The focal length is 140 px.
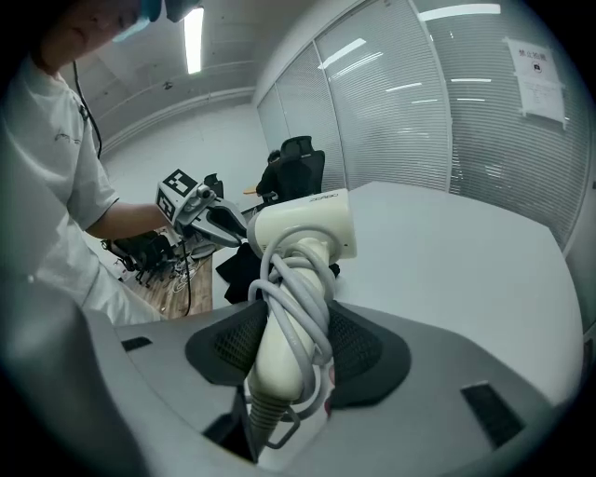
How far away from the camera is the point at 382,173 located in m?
1.151

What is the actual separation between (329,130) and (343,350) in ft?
6.089

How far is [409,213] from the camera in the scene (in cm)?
40.3

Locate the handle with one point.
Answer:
[279, 374]

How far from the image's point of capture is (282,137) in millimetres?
2182

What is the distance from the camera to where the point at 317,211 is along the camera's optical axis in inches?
4.66

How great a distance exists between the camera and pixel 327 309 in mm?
87

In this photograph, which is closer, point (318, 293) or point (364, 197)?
point (318, 293)

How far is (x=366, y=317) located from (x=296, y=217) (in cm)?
9.1

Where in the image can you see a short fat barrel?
[307, 224]

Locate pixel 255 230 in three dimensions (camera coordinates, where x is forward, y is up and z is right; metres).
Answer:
(0.134, 0.005, -0.043)

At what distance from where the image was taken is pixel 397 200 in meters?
0.503

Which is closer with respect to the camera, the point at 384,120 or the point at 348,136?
the point at 384,120

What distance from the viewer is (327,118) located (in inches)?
51.70

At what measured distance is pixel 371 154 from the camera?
1.146 meters

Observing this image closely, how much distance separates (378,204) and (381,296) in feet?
1.364

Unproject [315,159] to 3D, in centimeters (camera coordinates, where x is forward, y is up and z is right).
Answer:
(112.2, 65.3, 12.9)

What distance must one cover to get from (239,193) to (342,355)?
3.326 metres

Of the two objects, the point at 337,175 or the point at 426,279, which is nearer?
the point at 426,279

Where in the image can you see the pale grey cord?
[311,279]
